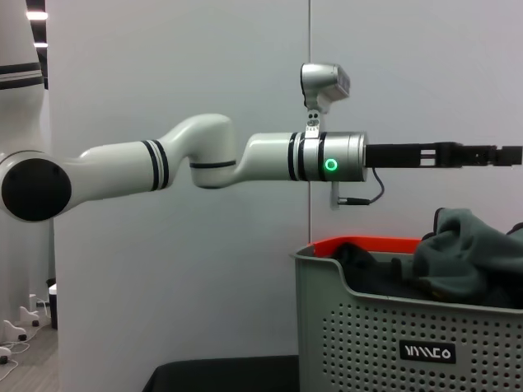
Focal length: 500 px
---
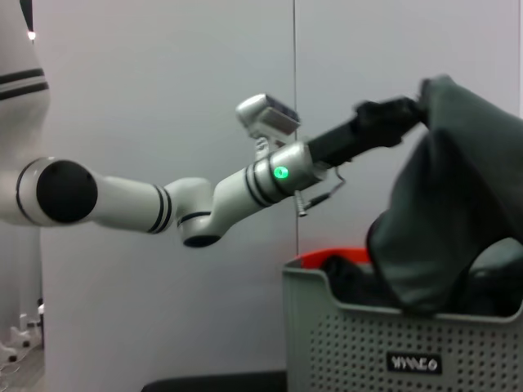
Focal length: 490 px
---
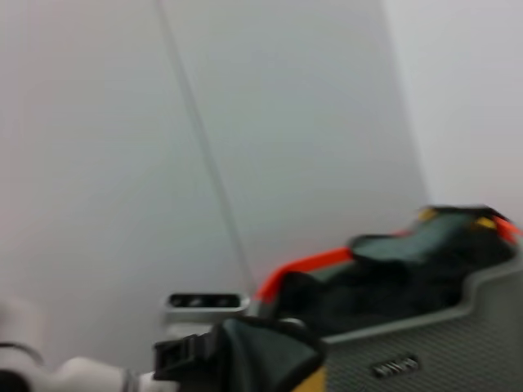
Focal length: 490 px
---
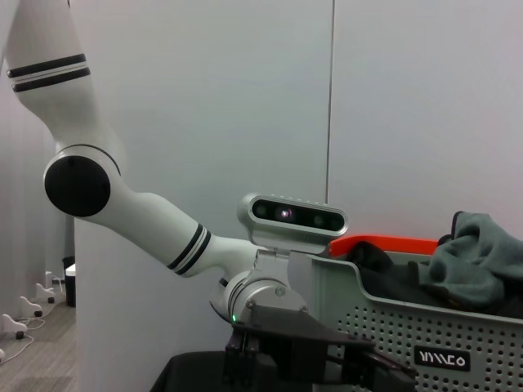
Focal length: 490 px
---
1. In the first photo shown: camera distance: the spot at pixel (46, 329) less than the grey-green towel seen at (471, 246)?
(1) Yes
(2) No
(2) No
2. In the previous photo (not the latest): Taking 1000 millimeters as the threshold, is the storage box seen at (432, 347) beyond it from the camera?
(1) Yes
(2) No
(2) No
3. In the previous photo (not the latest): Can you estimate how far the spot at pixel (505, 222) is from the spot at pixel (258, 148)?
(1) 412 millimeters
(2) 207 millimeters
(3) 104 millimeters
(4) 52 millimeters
(1) 412 millimeters
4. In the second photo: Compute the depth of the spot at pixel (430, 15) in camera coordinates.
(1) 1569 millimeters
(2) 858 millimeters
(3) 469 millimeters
(2) 858 millimeters
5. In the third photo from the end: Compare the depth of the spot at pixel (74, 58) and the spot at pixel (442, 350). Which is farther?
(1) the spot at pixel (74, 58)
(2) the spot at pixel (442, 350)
(1) the spot at pixel (74, 58)
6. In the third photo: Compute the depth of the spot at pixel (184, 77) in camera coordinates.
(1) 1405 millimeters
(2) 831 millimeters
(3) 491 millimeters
(2) 831 millimeters
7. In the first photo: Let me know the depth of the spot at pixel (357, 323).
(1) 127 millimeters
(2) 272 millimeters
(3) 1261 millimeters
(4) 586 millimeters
(4) 586 millimeters
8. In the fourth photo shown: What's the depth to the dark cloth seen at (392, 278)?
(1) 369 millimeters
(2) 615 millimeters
(2) 615 millimeters
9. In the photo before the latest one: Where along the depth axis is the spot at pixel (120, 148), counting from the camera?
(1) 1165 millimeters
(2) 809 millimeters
(2) 809 millimeters
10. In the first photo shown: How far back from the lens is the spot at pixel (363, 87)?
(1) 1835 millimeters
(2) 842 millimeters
(2) 842 millimeters
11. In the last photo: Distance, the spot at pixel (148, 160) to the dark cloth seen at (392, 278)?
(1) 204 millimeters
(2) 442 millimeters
(2) 442 millimeters
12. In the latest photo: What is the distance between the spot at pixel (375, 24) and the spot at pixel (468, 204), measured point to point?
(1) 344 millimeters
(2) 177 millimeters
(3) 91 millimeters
(1) 344 millimeters
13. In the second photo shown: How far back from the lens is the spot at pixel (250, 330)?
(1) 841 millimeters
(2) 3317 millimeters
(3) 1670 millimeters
(1) 841 millimeters
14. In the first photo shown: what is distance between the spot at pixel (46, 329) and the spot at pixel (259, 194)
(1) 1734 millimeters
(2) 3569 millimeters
(2) 3569 millimeters
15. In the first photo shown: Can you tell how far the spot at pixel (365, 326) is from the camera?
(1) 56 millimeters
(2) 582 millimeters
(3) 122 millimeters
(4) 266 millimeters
(2) 582 millimeters
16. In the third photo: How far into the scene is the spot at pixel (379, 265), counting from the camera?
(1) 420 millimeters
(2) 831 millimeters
(2) 831 millimeters
